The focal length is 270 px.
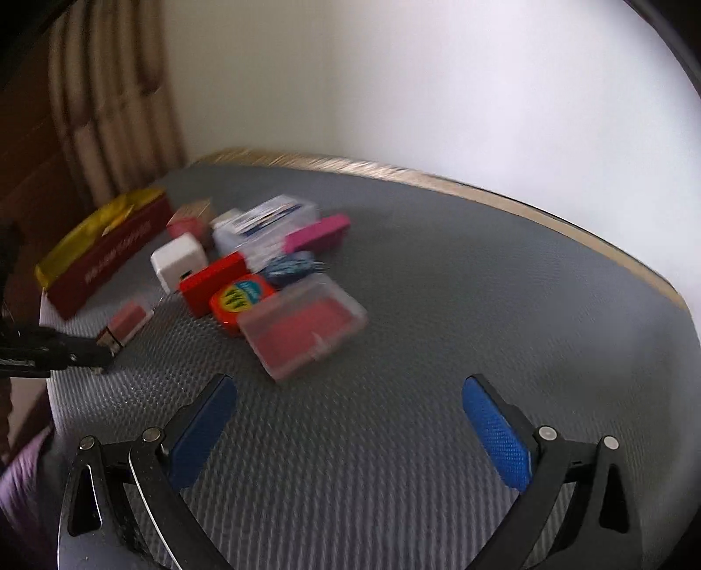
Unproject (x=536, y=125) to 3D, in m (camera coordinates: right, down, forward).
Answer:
(0.276, -0.243, 0.250)

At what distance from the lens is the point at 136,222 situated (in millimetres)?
258

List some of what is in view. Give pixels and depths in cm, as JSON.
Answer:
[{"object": "red insert", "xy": [302, 327], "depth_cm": 16.4}]

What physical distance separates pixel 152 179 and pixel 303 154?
0.619m

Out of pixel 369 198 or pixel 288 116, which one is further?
pixel 288 116

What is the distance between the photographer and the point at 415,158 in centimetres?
40.7

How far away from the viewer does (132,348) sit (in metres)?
0.170

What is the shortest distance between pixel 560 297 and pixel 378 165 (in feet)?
1.172

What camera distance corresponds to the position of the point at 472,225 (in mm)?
273

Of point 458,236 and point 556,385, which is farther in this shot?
point 458,236

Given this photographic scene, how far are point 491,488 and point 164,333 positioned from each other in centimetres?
25.3

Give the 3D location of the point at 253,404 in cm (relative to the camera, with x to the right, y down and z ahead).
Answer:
(-5.6, 6.7, 14.5)

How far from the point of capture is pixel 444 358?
0.161m

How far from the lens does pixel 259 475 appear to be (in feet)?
0.371

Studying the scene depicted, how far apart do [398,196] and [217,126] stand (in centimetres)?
59.6

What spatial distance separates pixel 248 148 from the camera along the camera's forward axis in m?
0.564

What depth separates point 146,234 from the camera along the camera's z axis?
0.282 meters

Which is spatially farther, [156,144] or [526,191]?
[156,144]
